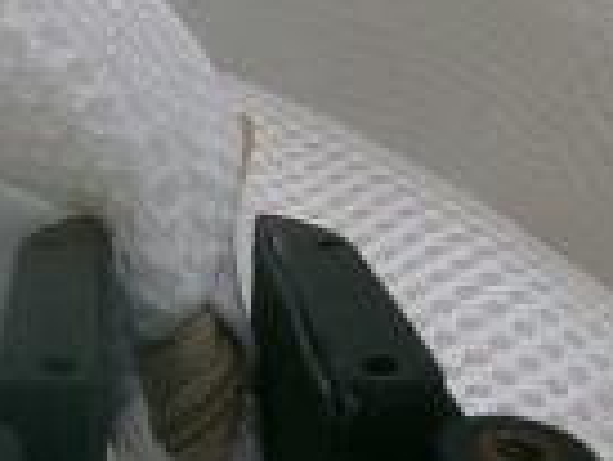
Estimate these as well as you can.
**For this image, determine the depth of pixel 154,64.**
11.7 cm

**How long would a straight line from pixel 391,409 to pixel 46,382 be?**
2.7 cm

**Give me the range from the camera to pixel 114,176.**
11.0 cm

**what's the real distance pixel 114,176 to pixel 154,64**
1.6 cm

